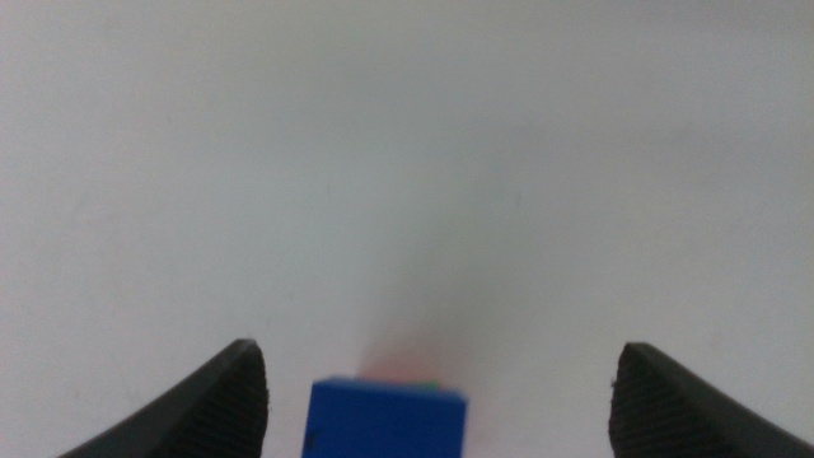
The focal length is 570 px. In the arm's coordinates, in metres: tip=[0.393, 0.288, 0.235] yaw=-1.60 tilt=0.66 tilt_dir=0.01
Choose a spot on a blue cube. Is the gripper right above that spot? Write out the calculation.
Blue cube: pixel (386, 416)
Spot straight below the gripper: (430, 399)
Gap right in the image ≈ -0.016 m
Gap up in the image ≈ -0.005 m
Image right, in the arm's axes = (cos(yaw), sin(yaw)) = (cos(-1.60), sin(-1.60)) = (-0.029, -1.000)
Image up, in the arm's axes = (-sin(yaw), cos(yaw)) = (1.000, -0.029)
Move = gap right × image right + gap up × image up = -0.016 × (-0.029, -1.000) + (-0.005) × (1.000, -0.029) = (-0.005, 0.016) m
Target = tip + move = (0.393, 0.288) + (-0.005, 0.016) = (0.388, 0.304) m
Length of the move = √((-0.005)² + 0.016²) = 0.017 m
Lined up (within 0.02 m)? 0.017 < 0.02, so yes
